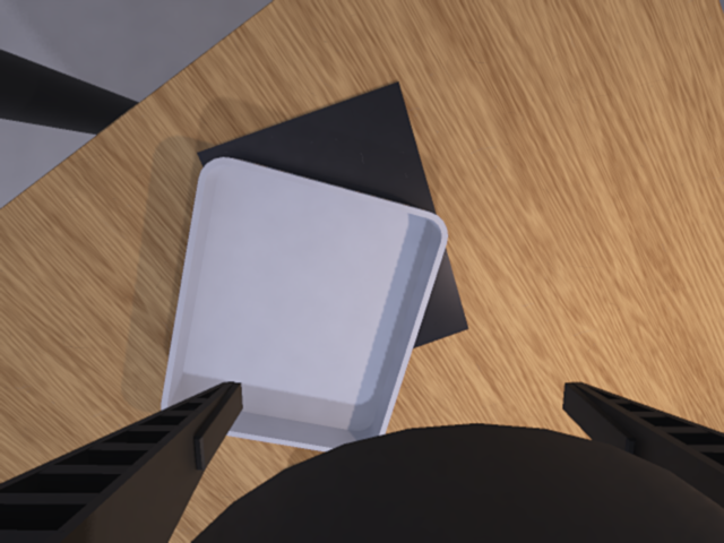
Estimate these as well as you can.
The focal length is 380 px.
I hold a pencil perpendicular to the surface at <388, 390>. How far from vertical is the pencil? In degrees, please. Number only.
86

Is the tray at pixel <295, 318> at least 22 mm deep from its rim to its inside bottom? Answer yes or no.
Yes.

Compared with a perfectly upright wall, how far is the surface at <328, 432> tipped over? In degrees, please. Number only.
1

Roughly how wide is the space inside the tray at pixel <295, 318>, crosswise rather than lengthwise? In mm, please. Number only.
278

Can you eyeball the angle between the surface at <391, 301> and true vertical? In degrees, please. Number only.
90

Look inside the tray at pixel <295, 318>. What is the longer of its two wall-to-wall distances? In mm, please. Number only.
331

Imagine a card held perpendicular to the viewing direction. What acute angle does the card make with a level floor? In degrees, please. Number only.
15

